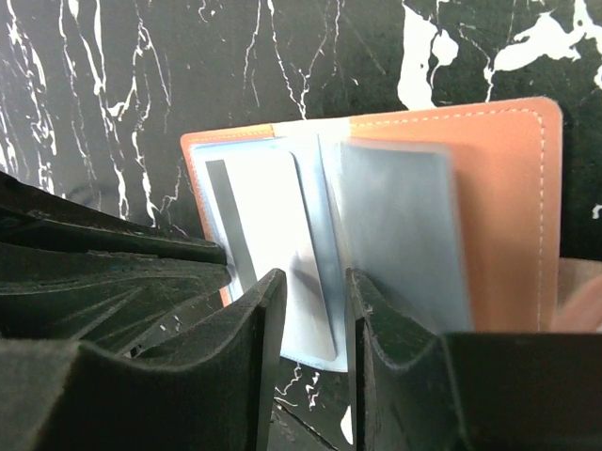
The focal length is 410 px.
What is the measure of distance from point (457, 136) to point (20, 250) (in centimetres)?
13.4

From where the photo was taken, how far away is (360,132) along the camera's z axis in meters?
0.130

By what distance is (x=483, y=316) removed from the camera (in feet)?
0.366

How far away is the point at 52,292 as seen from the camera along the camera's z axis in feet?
0.471

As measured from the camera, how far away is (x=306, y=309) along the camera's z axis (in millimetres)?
172

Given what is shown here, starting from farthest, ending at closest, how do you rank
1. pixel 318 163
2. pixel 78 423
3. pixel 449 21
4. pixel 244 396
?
pixel 318 163 > pixel 449 21 > pixel 244 396 > pixel 78 423

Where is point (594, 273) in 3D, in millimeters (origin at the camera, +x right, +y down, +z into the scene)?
(73, 12, 95)

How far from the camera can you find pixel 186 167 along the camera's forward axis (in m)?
0.214

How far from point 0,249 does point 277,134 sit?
9.6cm

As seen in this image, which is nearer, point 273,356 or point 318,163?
point 273,356

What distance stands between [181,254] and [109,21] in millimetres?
136

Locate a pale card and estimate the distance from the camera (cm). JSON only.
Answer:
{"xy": [259, 221], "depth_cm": 17.1}

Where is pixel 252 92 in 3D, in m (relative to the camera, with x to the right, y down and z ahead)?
(-0.019, -0.053, 0.165)

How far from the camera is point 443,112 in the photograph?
10.9cm

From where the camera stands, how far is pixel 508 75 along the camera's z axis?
10.0 centimetres

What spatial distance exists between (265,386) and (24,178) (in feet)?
1.348

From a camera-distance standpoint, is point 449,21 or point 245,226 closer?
point 449,21

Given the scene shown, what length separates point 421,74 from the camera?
0.115 m
